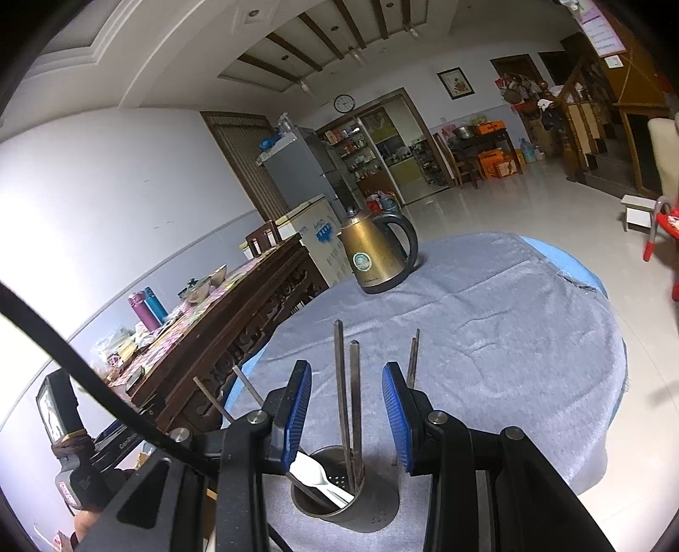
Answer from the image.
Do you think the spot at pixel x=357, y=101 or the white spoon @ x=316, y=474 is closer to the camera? the white spoon @ x=316, y=474
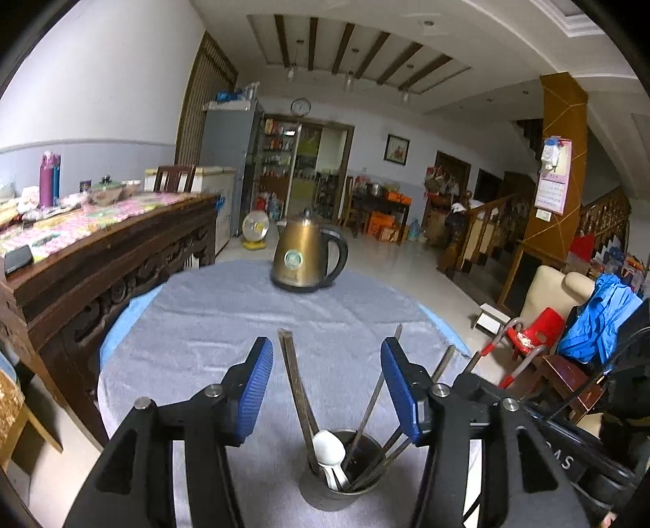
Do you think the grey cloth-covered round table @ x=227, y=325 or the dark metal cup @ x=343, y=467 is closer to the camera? the dark metal cup
